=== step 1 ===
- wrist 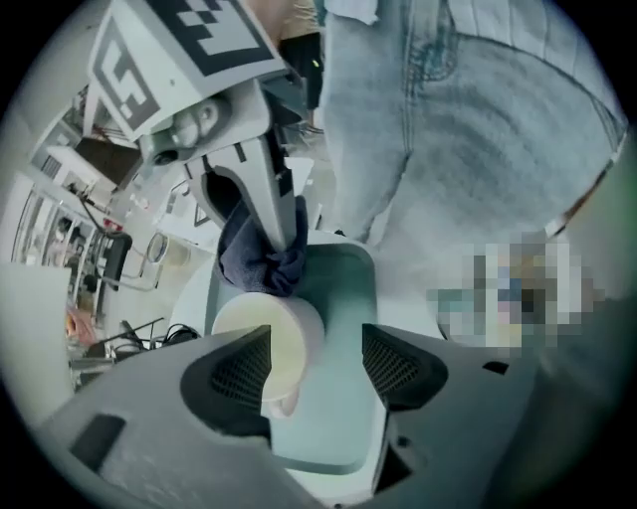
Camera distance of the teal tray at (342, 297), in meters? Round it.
0.18 m
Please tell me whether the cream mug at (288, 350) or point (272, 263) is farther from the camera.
point (272, 263)
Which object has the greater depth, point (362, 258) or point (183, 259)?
point (183, 259)
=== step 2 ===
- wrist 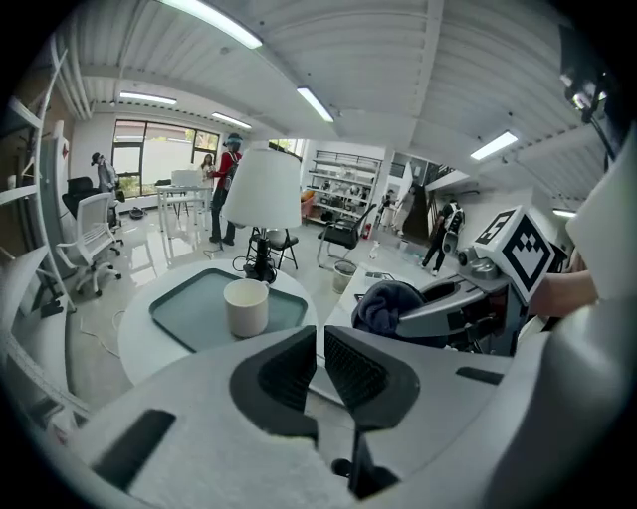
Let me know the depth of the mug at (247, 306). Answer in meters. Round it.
0.23 m
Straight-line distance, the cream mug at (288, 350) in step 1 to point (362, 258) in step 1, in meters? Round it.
0.14 m
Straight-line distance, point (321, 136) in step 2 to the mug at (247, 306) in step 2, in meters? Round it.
4.92 m
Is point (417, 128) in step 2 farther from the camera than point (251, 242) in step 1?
yes
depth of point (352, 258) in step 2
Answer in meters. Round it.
2.61 m
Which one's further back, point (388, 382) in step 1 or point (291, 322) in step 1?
point (291, 322) in step 1
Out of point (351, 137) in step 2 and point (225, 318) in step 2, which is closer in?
point (225, 318) in step 2
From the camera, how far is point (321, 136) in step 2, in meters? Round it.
3.70 m
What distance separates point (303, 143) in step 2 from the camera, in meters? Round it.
4.24 m
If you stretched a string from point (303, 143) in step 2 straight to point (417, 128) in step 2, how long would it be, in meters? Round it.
3.41 m
